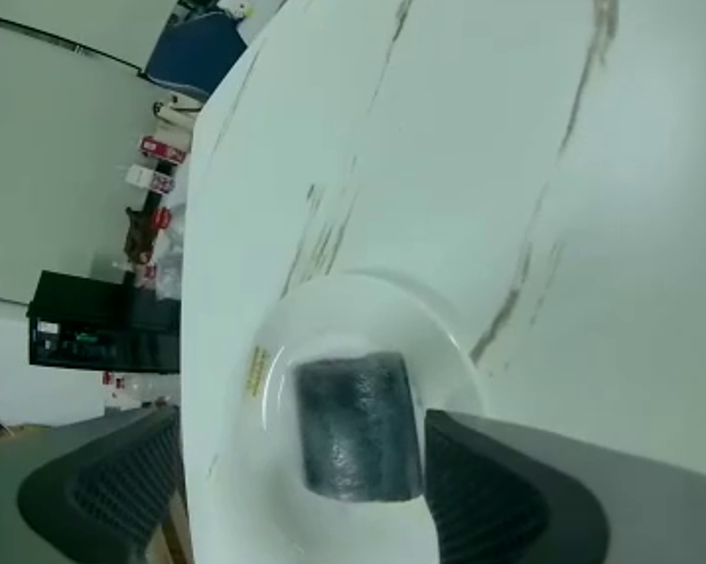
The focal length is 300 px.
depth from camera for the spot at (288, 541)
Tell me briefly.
The spot at (288, 541) lies at roughly 0.160 metres from the camera.

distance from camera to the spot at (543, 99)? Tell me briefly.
The camera is separated from the spot at (543, 99) by 0.111 metres.

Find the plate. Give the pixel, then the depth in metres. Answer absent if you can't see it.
(344, 318), 0.155 metres

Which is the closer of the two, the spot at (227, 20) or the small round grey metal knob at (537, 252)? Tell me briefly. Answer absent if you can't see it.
absent

